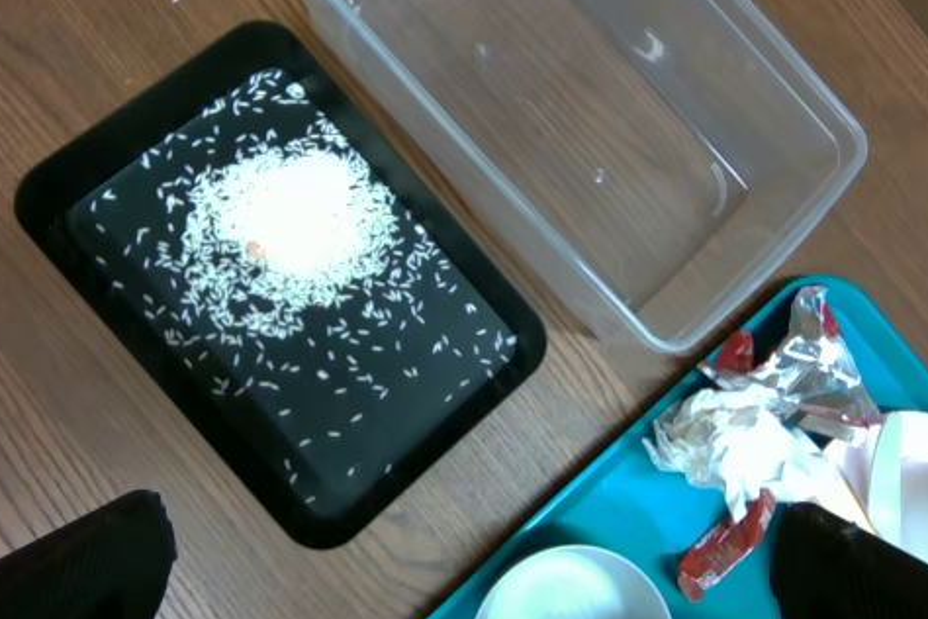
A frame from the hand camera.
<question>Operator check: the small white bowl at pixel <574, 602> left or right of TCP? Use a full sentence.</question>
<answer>Relative to the gripper, the small white bowl at pixel <574, 602> is on the right.</answer>
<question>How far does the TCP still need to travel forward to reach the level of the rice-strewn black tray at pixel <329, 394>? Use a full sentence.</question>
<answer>Counting only the direction the gripper points, the rice-strewn black tray at pixel <329, 394> is ahead of the jaw tips by 25.6 cm.</answer>
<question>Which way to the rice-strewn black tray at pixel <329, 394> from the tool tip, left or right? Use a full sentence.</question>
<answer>For alignment with the rice-strewn black tray at pixel <329, 394>, the direction of travel is left.</answer>
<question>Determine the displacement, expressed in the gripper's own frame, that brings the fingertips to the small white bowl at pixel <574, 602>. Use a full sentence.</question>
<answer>The hand-frame displacement from the fingertips to the small white bowl at pixel <574, 602> is 6.3 cm to the right, 27.0 cm down and 20.1 cm forward.</answer>
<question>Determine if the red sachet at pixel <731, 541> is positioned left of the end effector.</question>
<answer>No</answer>
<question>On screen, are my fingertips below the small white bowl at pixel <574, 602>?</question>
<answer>No.</answer>
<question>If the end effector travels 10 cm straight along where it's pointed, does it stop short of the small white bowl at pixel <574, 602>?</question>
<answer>Yes</answer>
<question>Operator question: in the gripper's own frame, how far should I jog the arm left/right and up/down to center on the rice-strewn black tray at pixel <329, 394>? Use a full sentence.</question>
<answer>To line the gripper up with the rice-strewn black tray at pixel <329, 394> in its own frame, it should move 8.8 cm to the left and 15.2 cm down.</answer>
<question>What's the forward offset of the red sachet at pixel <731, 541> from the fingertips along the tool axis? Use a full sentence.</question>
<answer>The approach depth from the fingertips to the red sachet at pixel <731, 541> is about 22.3 cm.</answer>
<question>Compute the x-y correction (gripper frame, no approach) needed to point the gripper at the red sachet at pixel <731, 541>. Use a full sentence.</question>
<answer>The alignment correction needed for the red sachet at pixel <731, 541> in the gripper's own frame is 16.4 cm to the right and 24.2 cm down.</answer>
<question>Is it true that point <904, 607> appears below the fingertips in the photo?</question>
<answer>Yes.</answer>
